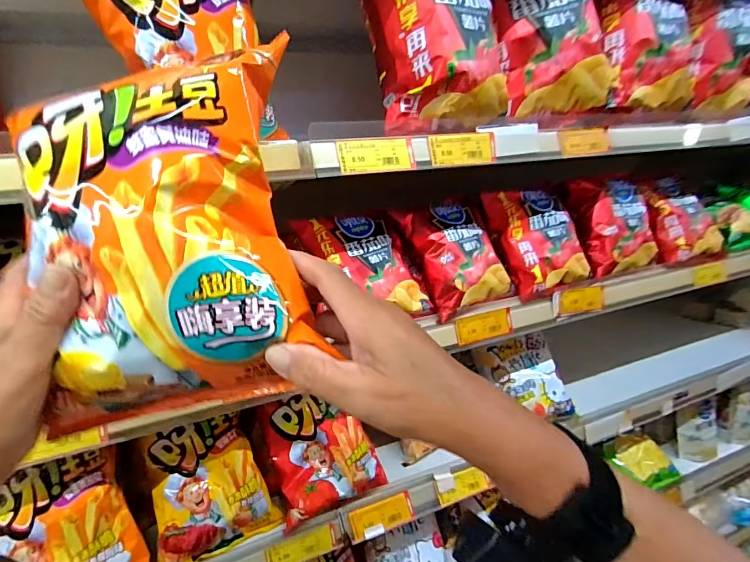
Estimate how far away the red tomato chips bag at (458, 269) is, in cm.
62.1
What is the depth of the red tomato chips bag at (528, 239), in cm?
66.3
